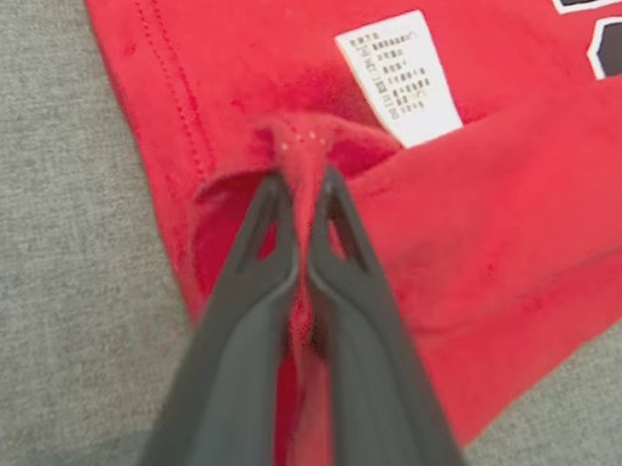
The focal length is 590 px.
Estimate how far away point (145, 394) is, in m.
0.126
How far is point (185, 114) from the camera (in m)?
0.146
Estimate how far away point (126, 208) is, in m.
0.138
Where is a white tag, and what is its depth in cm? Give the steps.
Position in the image: (388, 48)
Edge pixels: (364, 94), (441, 68)
Size in pixels = sqrt((441 - 364)**2 + (94 - 68)**2) = 81 px
Physical size ~ 2.1 cm
Depth = focal length * physical size / size in pixels = 590 * 2.1 / 81 = 15.3 cm
